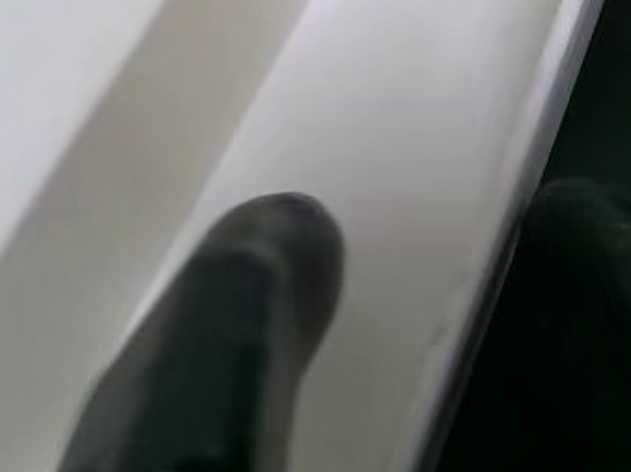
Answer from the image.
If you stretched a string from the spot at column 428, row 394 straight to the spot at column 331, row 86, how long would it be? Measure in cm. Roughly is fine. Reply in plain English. A straight line from the spot at column 428, row 394 to the spot at column 331, row 86 would be 9 centimetres long.
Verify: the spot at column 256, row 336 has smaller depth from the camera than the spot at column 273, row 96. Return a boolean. true
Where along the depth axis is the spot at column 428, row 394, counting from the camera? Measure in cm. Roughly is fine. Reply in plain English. The range from the camera to the spot at column 428, row 394 is 8 centimetres.
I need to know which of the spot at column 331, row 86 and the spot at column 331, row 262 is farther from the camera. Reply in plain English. In terms of distance to the camera, between the spot at column 331, row 86 and the spot at column 331, row 262 the larger belongs to the spot at column 331, row 86.
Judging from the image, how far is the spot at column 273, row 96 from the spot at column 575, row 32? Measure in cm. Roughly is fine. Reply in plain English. The direct distance between the spot at column 273, row 96 and the spot at column 575, row 32 works out to 7 centimetres.
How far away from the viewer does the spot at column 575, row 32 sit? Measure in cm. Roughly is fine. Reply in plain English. The estimated depth of the spot at column 575, row 32 from the camera is 11 centimetres.
